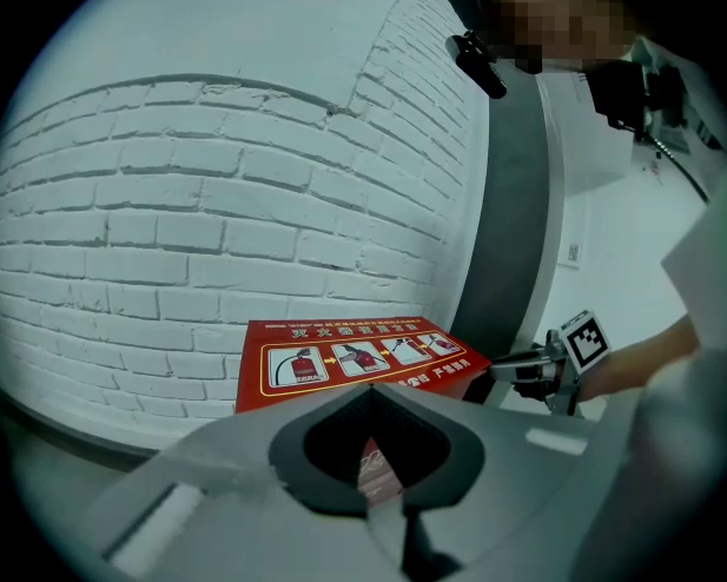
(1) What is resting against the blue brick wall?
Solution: The brick wall is white, not blue; a red box-like object is near it
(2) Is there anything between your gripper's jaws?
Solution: Something reddish with pale markings; unclear if it's gripped
(3) distance camera the box @ (348, 352)
Answer in millimetres.
Solution: 221 mm
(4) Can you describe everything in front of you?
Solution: A red box-like object printed with fire extinguisher pictures and Chinese text sits in front of a white brick wall. On the right, a person's arm is beside a metal device with a black-and-white square marker, and part of a person with a blurred face is at the top. My gripper's dark jaws are in the foreground.
